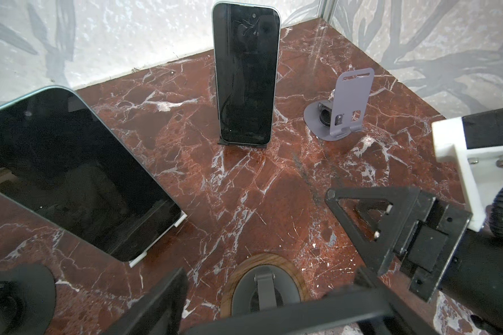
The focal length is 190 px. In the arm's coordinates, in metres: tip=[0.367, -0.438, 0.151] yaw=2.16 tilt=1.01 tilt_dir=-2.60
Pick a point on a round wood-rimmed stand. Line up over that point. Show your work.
Round wood-rimmed stand: pixel (250, 289)
Going straight down, the gripper lands at: (261, 286)
Offset right in the picture ≈ -0.011 m
Offset up in the picture ≈ -0.002 m
Picture right, in the arm's axes = (cos(yaw), sin(yaw)) = (cos(2.16), sin(2.16)) = (-0.556, 0.831)
Picture up, in the arm's axes = (-sin(yaw), cos(yaw)) = (-0.831, -0.556)
Move = offset right * picture right + offset up * picture up = -0.011 * (-0.556, 0.831) + (-0.002) * (-0.831, -0.556) = (0.008, -0.008) m
New position = tip + move = (0.367, -0.438) + (0.008, -0.008) = (0.375, -0.446) m
Length of the move = sqrt(0.008^2 + (-0.008)^2) = 0.011 m
Already lined up (within 0.02 m)? 0.011 < 0.02, so yes
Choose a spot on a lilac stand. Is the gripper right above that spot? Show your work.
Lilac stand: pixel (350, 100)
Going straight down, the gripper lands at: (261, 286)
Offset right in the picture ≈ 0.120 m
Offset up in the picture ≈ 0.210 m
Picture right, in the arm's axes = (cos(yaw), sin(yaw)) = (cos(2.16), sin(2.16)) = (-0.556, 0.831)
Picture up, in the arm's axes = (-sin(yaw), cos(yaw)) = (-0.831, -0.556)
Move = offset right * picture right + offset up * picture up = 0.120 * (-0.556, 0.831) + 0.210 * (-0.831, -0.556) = (-0.241, -0.017) m
New position = tip + move = (0.367, -0.438) + (-0.241, -0.017) = (0.126, -0.455) m
Length of the move = sqrt((-0.241)^2 + (-0.017)^2) = 0.242 m
Lined up (within 0.02 m)? 0.242 >= 0.02, so no
